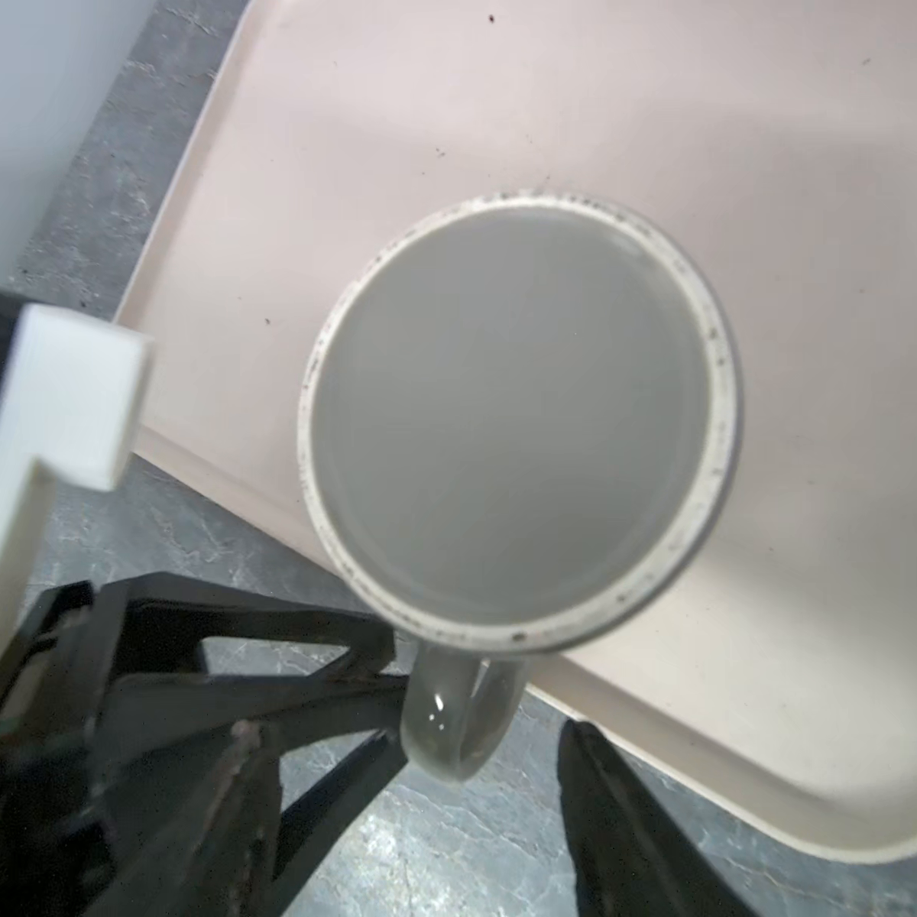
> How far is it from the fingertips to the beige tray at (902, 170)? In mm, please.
222
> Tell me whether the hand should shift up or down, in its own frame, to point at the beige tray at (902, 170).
up
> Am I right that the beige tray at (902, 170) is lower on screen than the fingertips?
no
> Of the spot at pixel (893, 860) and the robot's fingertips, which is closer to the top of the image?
the robot's fingertips
